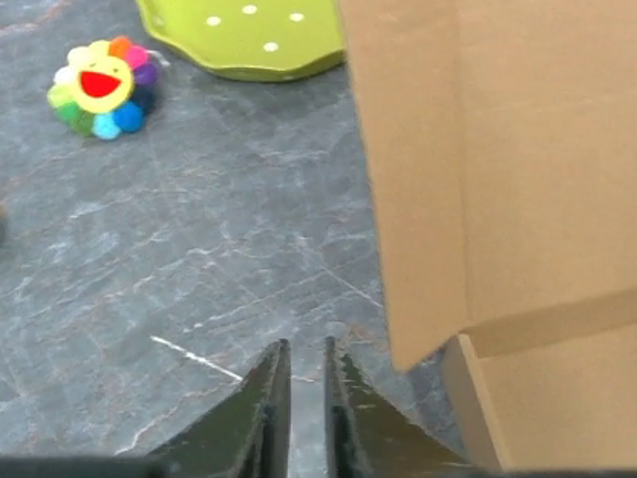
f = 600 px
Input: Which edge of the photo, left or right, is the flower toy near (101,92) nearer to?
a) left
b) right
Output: a
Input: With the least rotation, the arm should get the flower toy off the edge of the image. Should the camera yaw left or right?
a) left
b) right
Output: b
